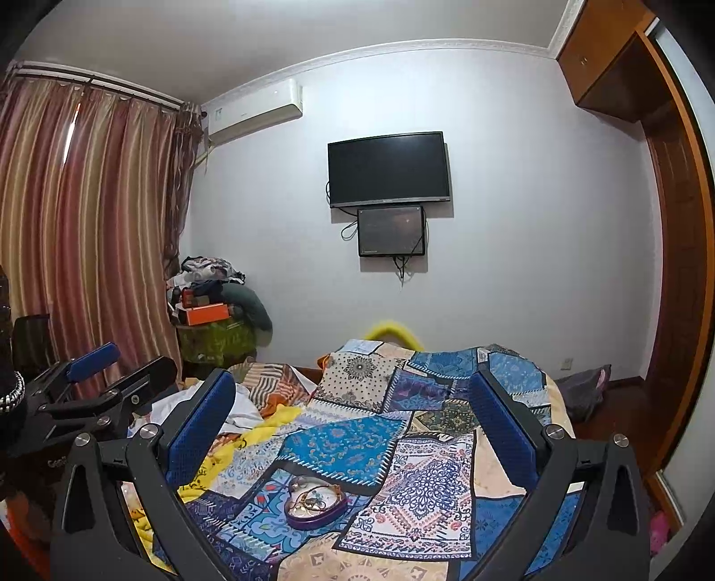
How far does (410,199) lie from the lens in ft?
4.963

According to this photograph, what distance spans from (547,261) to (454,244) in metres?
0.623

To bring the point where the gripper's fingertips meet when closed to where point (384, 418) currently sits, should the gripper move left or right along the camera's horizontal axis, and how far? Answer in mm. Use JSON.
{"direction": "right", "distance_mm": 95}

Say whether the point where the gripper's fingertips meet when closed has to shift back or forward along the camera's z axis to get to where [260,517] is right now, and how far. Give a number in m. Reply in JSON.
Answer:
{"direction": "forward", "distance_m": 0.193}

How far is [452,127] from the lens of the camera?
1.417m

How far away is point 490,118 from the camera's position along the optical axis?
1.322 metres

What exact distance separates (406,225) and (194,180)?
1.931m

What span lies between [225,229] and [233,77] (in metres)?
1.366

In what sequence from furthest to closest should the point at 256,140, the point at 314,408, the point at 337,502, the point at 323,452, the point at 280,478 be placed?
the point at 256,140, the point at 314,408, the point at 323,452, the point at 280,478, the point at 337,502

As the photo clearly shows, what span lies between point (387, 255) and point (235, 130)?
1.619 m

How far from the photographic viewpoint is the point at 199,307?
1.591m

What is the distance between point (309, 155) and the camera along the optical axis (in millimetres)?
1731

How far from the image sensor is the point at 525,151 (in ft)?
4.241

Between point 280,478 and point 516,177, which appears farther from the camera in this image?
point 516,177

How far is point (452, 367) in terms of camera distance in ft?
3.108

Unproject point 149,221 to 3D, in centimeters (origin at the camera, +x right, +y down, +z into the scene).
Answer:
(-149.8, -56.6, 164.0)

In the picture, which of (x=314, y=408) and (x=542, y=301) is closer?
(x=314, y=408)

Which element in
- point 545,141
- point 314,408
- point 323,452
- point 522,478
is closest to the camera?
point 522,478

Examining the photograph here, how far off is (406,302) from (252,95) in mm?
1949

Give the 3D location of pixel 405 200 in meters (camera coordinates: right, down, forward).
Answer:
(0.336, -0.557, 1.524)

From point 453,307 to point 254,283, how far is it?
1.412 meters

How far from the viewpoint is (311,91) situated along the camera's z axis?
1.646 meters

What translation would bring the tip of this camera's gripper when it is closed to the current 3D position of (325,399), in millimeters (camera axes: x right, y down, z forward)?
(-73, 291, 704)

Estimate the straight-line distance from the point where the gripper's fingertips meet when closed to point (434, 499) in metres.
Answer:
0.353

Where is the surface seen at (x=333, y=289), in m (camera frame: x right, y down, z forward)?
(-0.097, -0.043, 1.822)

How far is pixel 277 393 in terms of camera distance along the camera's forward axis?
3.826 ft

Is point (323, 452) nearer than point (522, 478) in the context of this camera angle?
No
